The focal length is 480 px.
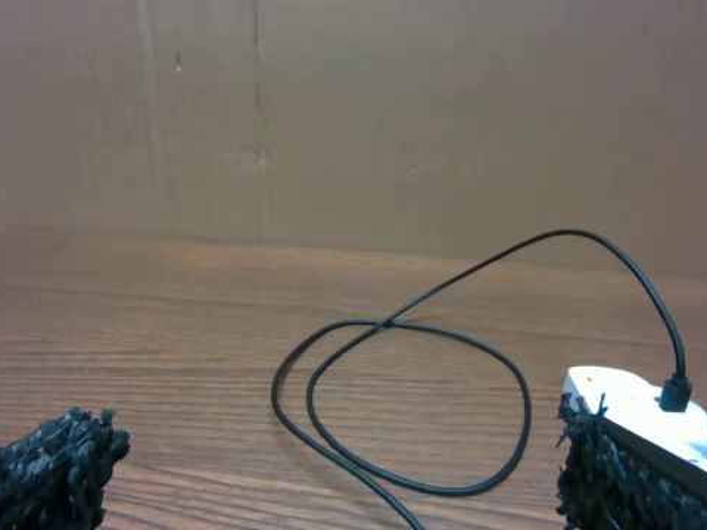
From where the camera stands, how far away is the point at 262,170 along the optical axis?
2.003 ft

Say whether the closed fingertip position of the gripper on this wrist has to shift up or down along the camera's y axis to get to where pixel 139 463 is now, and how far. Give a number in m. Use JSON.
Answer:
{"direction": "down", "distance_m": 0.098}

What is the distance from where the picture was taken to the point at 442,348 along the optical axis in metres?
0.443

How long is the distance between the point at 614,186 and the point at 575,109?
105 millimetres

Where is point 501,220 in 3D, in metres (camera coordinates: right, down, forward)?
(0.185, -0.056, 0.601)

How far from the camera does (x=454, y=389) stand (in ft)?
1.286

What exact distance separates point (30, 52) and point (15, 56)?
0.023m

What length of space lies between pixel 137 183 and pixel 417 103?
383 mm

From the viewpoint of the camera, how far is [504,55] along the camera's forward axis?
52.6cm

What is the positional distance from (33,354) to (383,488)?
13.20 inches

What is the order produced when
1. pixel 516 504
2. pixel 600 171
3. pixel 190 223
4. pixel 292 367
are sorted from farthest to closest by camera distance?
pixel 190 223
pixel 600 171
pixel 292 367
pixel 516 504

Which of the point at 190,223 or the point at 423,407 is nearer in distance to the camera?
the point at 423,407

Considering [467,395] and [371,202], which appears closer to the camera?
[467,395]

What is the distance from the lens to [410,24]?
525 millimetres

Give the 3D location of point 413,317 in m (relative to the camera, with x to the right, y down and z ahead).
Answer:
(0.061, 0.053, 0.491)

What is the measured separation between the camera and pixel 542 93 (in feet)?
1.762

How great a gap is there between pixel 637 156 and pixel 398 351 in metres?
0.369

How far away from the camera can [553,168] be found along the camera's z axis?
569 millimetres

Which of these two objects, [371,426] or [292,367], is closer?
[371,426]

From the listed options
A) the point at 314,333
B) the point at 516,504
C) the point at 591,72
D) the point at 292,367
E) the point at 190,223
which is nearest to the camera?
the point at 516,504

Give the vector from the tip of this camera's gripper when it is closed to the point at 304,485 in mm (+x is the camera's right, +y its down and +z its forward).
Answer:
(-29, 106, 209)

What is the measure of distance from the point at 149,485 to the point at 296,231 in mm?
390

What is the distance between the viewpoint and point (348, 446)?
0.333 m

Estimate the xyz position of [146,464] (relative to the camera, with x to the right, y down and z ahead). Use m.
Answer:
(-0.138, 0.133, 0.314)

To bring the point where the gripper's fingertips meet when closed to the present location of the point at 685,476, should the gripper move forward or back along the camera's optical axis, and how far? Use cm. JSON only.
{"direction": "back", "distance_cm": 2.7}

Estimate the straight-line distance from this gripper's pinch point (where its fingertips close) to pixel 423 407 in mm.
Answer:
292

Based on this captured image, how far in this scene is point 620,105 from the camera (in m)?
0.533
